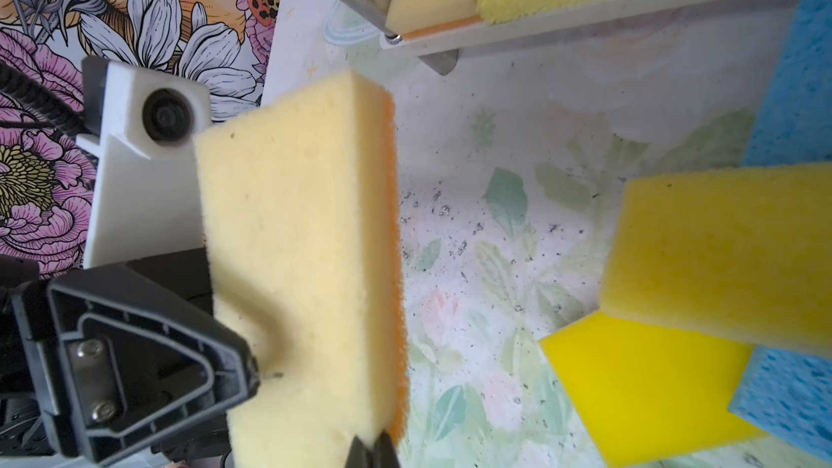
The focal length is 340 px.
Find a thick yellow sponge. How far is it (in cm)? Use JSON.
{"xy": [738, 251], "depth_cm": 14.0}
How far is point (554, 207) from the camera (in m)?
0.233
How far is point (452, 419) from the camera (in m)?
0.281
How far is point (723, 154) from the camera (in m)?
0.176
